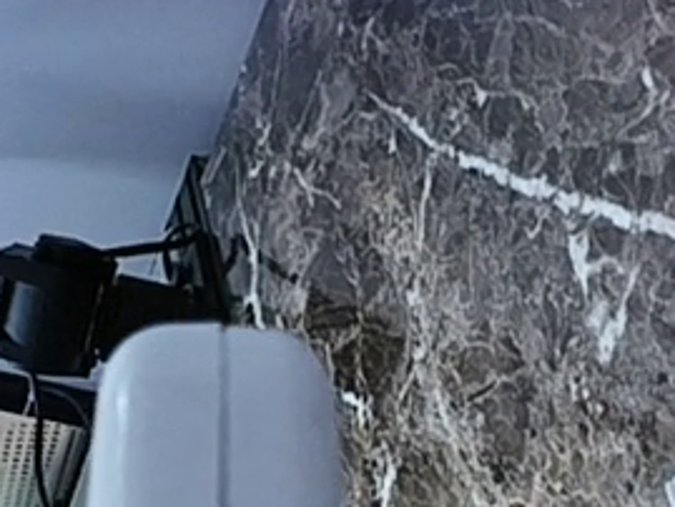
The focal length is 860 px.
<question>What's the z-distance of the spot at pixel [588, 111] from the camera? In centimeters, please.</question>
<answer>26.2 centimeters</answer>
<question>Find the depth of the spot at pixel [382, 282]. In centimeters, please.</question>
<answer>36.8 centimeters</answer>
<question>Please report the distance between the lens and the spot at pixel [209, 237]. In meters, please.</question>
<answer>0.644 meters</answer>
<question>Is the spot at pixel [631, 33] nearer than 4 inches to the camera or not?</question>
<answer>nope</answer>
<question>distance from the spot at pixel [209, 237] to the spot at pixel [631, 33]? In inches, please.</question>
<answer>17.4 inches</answer>
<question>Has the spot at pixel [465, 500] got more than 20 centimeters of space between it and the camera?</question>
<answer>yep</answer>
